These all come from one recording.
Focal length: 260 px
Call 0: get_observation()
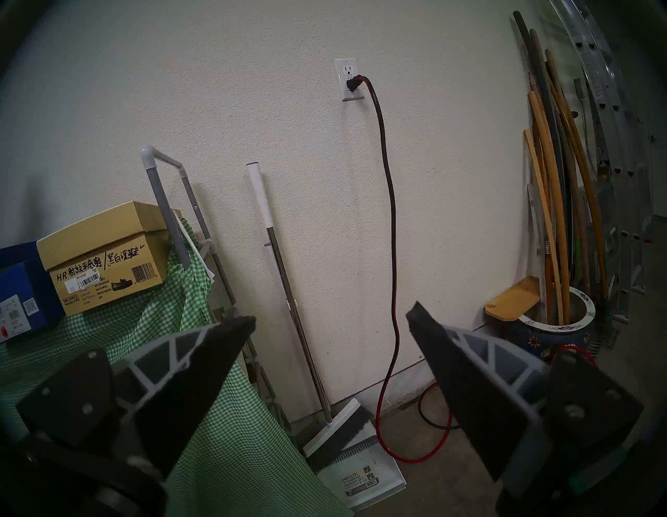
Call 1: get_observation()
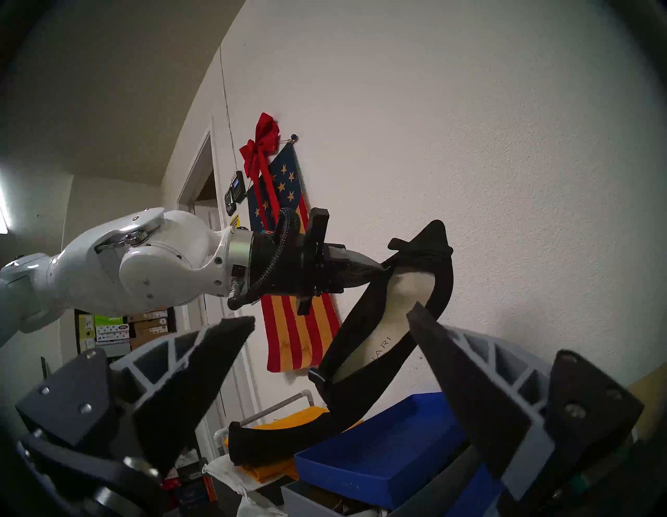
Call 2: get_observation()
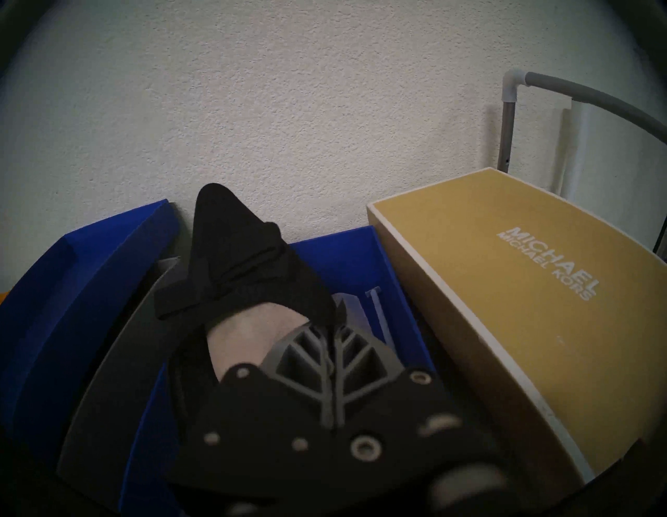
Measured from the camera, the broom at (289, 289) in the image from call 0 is 67.8 centimetres away.
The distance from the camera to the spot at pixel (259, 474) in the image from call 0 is 36.5 centimetres.
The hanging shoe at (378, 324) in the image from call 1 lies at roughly 29.3 centimetres from the camera.
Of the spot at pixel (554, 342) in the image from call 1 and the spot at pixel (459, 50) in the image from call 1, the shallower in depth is the spot at pixel (554, 342) in the image from call 1.
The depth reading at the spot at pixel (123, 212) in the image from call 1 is 229.9 centimetres.
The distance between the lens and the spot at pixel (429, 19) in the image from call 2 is 20.7 centimetres.
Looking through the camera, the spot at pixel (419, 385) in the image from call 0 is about 101.4 centimetres away.
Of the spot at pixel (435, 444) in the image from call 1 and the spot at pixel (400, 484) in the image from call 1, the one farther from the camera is the spot at pixel (435, 444) in the image from call 1.
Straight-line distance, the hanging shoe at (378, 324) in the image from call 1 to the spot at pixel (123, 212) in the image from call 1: 297.3 centimetres.
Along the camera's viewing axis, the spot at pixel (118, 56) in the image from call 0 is 44.9 centimetres out.
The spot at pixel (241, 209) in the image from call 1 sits 109.7 centimetres from the camera.
